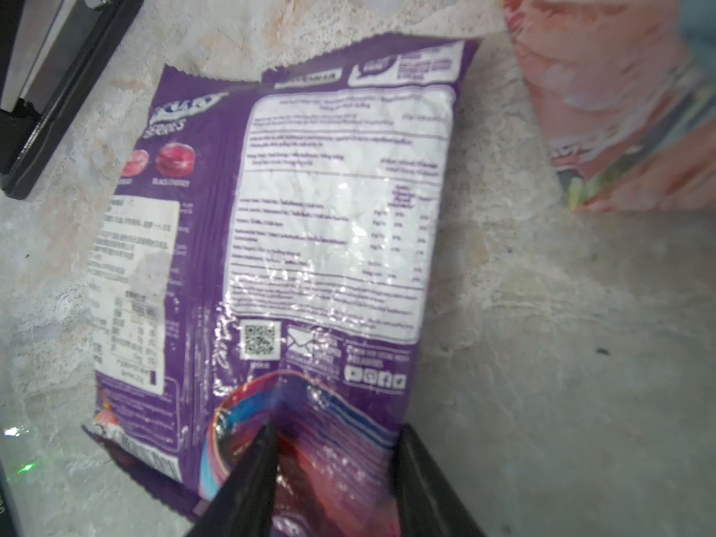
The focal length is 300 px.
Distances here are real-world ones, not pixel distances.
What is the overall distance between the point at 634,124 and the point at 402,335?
0.068m

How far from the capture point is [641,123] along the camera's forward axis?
6.9 cm

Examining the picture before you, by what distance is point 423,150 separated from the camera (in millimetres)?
83

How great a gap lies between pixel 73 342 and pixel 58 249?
5.4cm

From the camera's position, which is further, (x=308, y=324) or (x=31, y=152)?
(x=31, y=152)

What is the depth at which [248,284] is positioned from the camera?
0.085 m

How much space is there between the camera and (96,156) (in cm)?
16.2

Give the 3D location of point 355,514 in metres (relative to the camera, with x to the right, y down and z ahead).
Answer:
(-0.001, 0.062, 0.081)

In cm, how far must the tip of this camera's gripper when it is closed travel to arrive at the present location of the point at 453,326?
5.2

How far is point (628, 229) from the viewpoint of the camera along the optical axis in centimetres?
9.0

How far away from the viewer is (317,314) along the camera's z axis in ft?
0.272

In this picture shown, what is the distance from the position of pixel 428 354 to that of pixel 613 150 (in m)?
0.071

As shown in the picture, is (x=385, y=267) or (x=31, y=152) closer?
(x=385, y=267)

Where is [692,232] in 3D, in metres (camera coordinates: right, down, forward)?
(0.088, -0.009, 0.086)

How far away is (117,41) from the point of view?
0.161 m

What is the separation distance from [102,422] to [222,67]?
148 mm

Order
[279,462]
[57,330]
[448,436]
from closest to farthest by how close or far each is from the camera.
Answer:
[279,462] → [448,436] → [57,330]

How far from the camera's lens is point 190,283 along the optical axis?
88mm

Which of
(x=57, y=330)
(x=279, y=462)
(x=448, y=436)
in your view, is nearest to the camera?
(x=279, y=462)

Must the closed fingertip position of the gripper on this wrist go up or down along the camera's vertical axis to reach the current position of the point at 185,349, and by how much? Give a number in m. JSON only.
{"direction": "up", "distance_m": 0.028}

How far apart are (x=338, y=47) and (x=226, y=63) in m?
0.057

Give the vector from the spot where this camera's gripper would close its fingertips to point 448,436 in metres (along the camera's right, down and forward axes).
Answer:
(0.037, 0.001, 0.006)

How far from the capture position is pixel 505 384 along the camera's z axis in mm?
96

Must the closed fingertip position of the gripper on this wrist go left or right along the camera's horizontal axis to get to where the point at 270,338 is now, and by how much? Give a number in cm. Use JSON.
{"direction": "left", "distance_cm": 1.7}

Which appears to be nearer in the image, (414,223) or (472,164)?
(414,223)

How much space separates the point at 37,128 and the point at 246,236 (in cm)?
19.1

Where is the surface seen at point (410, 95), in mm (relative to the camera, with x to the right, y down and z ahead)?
(14, -46, 86)
